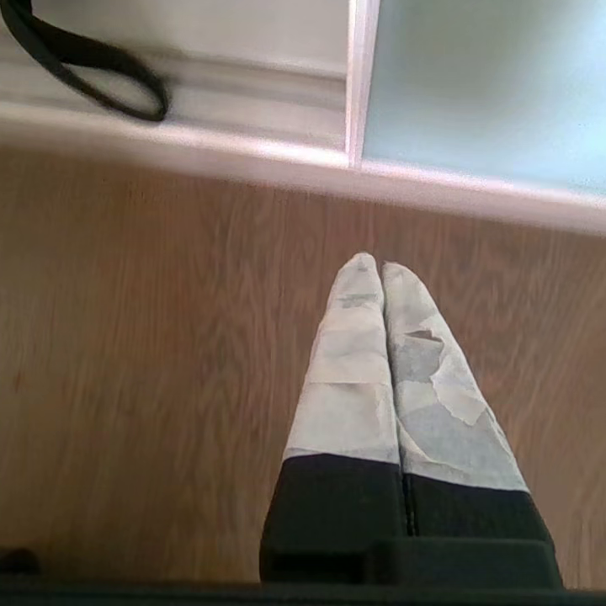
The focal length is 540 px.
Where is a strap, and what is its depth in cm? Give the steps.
Position in the image: (61, 49)
Endpoints: (67, 85), (91, 39)
Size in the image = √((91 − 67)² + (85 − 39)²) = 52 px
Physical size ≈ 5.3 cm
Depth = focal length × physical size ÷ size in the image = 540 × 5.3 ÷ 52 = 55.0 cm
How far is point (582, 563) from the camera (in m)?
0.579
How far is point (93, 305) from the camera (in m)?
0.599
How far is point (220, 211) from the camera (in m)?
0.605
